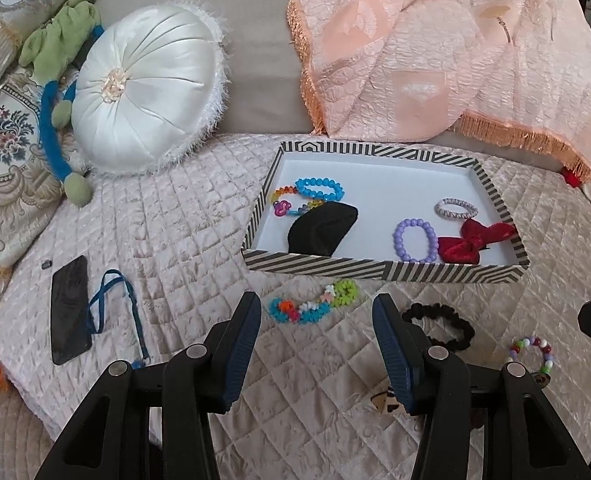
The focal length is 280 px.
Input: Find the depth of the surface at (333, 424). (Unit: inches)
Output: 7.4 in
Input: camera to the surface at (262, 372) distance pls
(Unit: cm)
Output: 22.4 cm
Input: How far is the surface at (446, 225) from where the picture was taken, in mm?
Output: 327 mm
